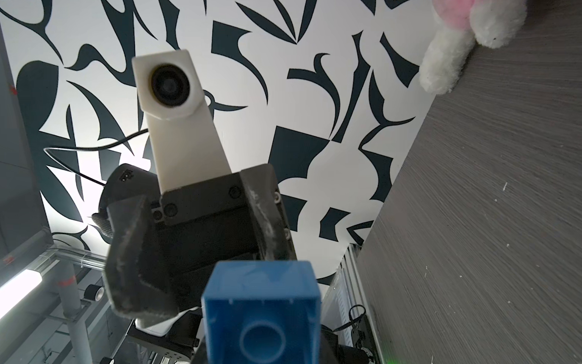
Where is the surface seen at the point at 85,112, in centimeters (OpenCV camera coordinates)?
(-48.6, -15.3, 58.2)

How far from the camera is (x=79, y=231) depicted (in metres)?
0.716

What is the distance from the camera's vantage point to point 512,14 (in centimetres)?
31.7

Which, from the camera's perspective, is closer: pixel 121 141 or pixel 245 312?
pixel 245 312

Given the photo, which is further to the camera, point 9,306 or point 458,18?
point 9,306

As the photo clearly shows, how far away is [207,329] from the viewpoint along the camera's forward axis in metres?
0.067

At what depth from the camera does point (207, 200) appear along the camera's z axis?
147mm

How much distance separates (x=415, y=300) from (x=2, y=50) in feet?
3.136

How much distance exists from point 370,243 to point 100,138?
706 millimetres

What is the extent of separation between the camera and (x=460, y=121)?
0.431 m

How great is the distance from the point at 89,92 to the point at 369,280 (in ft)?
2.471

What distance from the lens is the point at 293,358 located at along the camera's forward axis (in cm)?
7.0

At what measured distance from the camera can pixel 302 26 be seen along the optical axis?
517mm

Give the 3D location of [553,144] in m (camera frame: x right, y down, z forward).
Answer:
(0.268, -0.035, 0.281)

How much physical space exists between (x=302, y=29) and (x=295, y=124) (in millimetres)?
171

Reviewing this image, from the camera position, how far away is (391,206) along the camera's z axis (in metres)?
0.581

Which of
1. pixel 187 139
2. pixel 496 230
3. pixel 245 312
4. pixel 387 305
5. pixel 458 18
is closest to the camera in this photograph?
pixel 245 312

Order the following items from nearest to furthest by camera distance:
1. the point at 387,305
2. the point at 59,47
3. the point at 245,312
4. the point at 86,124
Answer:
the point at 245,312
the point at 387,305
the point at 59,47
the point at 86,124

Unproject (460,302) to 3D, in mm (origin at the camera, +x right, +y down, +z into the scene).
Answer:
(220, 147, 337)

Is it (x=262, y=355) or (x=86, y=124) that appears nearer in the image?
(x=262, y=355)

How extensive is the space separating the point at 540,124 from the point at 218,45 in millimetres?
523

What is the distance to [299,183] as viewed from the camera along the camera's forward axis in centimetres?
63.5

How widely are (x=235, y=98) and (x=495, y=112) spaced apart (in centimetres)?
45.5
